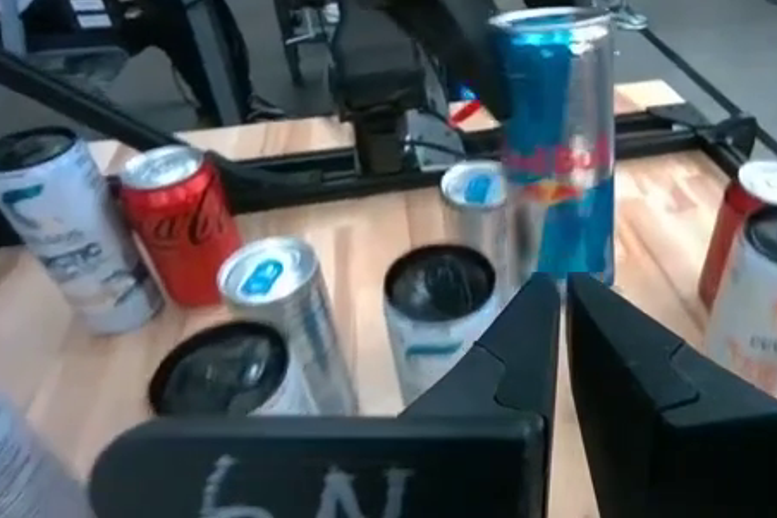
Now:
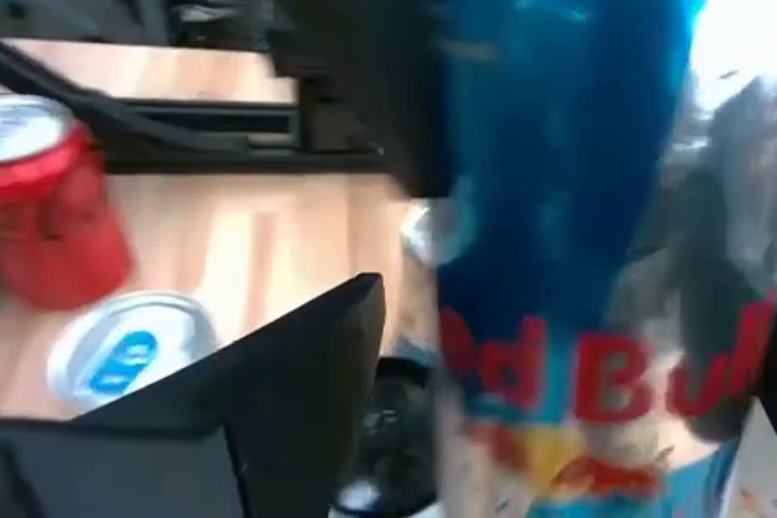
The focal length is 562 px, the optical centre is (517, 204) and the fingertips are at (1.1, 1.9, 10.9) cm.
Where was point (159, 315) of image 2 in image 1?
[281, 251]
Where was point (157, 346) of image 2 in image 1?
[281, 267]
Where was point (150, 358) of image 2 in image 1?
[278, 274]
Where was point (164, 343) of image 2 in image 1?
[287, 265]
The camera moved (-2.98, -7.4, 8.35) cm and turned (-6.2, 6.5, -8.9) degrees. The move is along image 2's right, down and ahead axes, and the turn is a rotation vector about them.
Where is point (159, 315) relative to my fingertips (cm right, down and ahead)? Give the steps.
Same point in image 1: (281, 251)
Lens distortion: small
With the camera's turn undone = (281, 251) rotated by (6.2, -6.5, 8.9) degrees = (202, 147)
Disparity in y = 147 - 315 = -168 px
Pixels from centre = 147 - 204 = -57 px
Depth = (focal length * move down - pixels from centre * move ahead) / disparity = (562 * (-7.4) - (-57) * 8.35) / (-168) = (-4158.8 - (-475.95)) / (-168) = -3682.85 / (-168) = 21.9 cm
Right of the camera: about -14.1 cm
Down from the camera: about 4.4 cm
Offset = (right, down, depth) - fingertips = (-14.1, 4.4, 21.9) - (1.1, 1.9, 10.9) = (-15.2, 2.5, 11.0) cm
Would closing now pinch that exact spot? no
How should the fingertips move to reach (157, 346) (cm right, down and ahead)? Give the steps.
Same point in image 1: (281, 267)
Lens distortion: small
With the camera's turn undone = (281, 267) rotated by (6.2, -6.5, 8.9) degrees = (200, 164)
Disparity in y = 164 - 346 = -182 px
Pixels from centre = 164 - 204 = -40 px
Depth = (focal length * move down - pixels from centre * move ahead) / disparity = (562 * (-7.4) - (-40) * 8.35) / (-182) = (-4158.8 - (-334)) / (-182) = -3824.8 / (-182) = 21.0 cm
Right of the camera: about -13.6 cm
Down from the camera: about 5.4 cm
Offset = (right, down, depth) - fingertips = (-13.6, 5.4, 21.0) - (1.1, 1.9, 10.9) = (-14.7, 3.5, 10.1) cm
Would closing now pinch that exact spot? no
